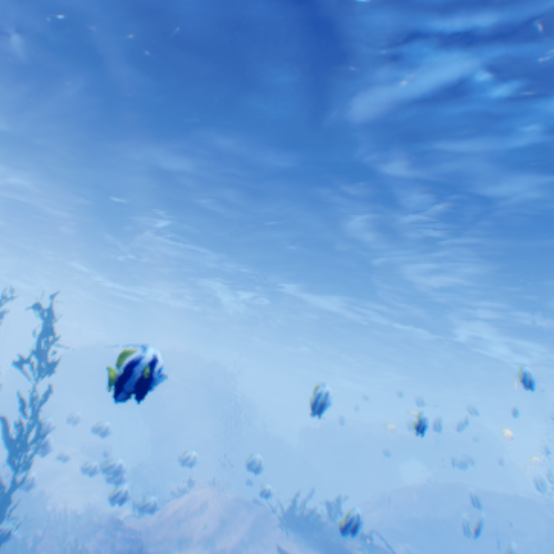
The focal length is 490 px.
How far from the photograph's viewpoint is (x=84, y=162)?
16164 mm

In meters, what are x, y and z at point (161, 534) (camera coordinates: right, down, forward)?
(-3.76, 7.86, 16.34)

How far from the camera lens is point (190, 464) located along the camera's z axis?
55.3ft

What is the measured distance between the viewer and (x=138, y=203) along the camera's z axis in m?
19.0

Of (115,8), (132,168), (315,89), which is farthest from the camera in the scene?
(132,168)

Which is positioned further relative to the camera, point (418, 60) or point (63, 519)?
point (63, 519)

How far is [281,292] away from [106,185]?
41.8 ft

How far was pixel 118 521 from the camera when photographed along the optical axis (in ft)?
52.5

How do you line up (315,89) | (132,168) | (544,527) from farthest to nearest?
(544,527) → (132,168) → (315,89)

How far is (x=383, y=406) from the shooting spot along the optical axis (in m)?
75.1

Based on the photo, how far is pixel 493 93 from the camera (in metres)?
10.1

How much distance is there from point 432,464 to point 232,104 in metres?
38.6

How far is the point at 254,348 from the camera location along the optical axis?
164 feet

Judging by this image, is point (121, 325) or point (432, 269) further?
point (121, 325)

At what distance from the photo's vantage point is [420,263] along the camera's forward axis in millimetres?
19829

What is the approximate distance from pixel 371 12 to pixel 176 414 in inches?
1282

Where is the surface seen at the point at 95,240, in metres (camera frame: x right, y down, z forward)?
(-9.80, -1.98, 25.11)

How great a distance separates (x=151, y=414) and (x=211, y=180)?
2666 cm

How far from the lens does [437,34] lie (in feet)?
28.7

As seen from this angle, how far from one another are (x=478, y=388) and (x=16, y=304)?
50543 millimetres

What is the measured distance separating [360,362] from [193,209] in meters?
28.9

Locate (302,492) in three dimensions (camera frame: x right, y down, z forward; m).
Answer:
(1.36, 14.35, 37.14)

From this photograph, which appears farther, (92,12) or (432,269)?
(432,269)
